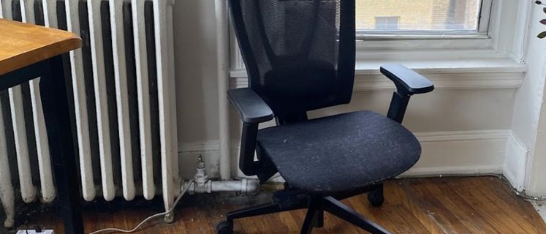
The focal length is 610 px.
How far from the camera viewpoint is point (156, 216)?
2323 mm

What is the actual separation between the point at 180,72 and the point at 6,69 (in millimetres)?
968

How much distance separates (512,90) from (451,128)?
11.6 inches

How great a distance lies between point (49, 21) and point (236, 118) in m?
0.78

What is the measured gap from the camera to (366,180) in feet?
5.64

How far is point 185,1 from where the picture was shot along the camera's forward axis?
2.22 m

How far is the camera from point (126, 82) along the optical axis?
2.08 m

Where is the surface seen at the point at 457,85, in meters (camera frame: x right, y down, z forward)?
(0.74, -0.13, 2.39)

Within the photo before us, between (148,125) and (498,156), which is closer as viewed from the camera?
(148,125)

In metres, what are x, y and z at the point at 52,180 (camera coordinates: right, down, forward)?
(-0.76, 0.22, 2.21)

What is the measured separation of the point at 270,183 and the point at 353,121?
0.61 meters

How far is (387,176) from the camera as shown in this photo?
1.74 metres

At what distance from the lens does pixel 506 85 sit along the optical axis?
239 centimetres

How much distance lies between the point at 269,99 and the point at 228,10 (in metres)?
0.35

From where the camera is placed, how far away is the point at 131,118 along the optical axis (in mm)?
2190

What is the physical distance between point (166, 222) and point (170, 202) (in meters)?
0.08

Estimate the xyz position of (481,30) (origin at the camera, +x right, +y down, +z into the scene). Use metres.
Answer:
(0.86, -0.36, 2.45)

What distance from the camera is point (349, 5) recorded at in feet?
6.55

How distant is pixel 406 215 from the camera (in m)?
2.31
